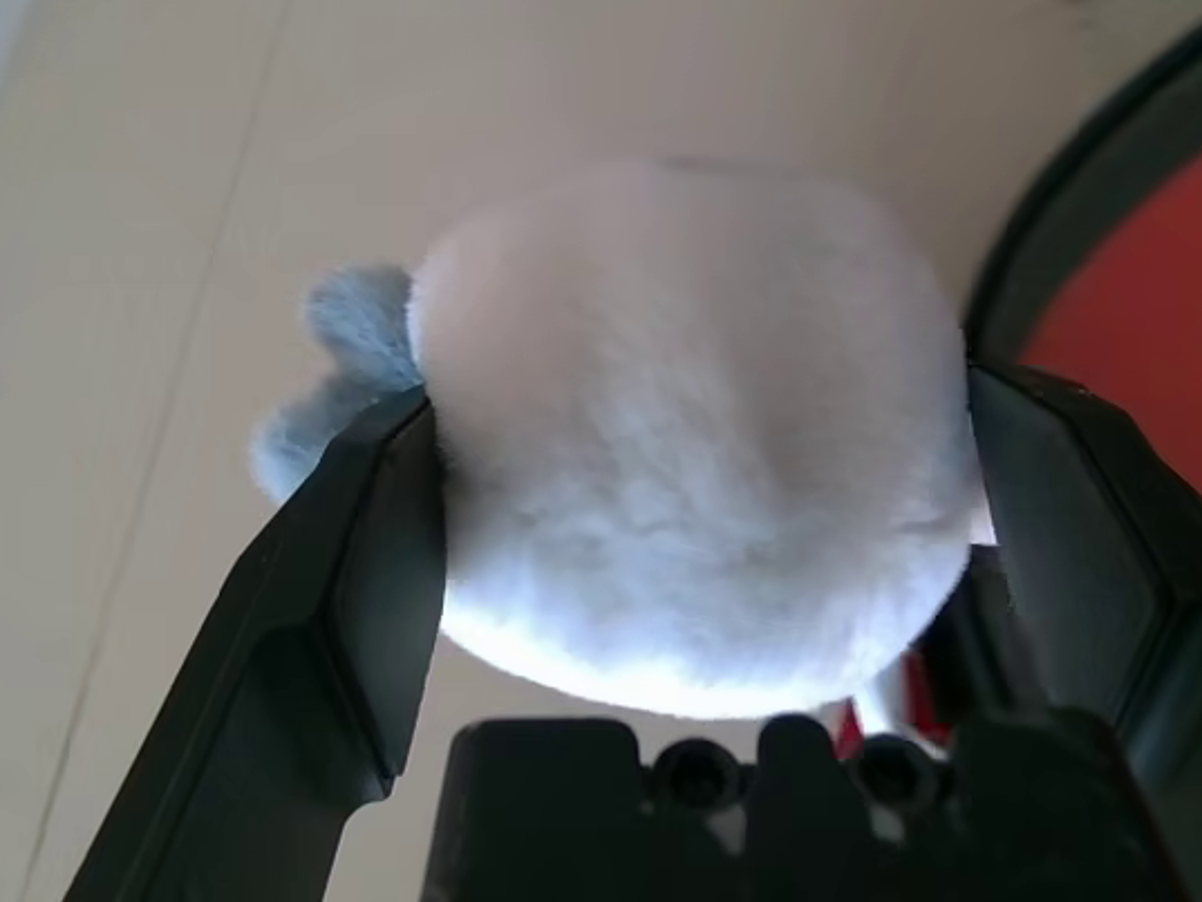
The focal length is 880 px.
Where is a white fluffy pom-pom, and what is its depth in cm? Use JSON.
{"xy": [695, 435], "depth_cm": 11.0}
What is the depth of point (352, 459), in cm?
9.8
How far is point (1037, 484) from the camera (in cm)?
9.9
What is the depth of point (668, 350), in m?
0.11
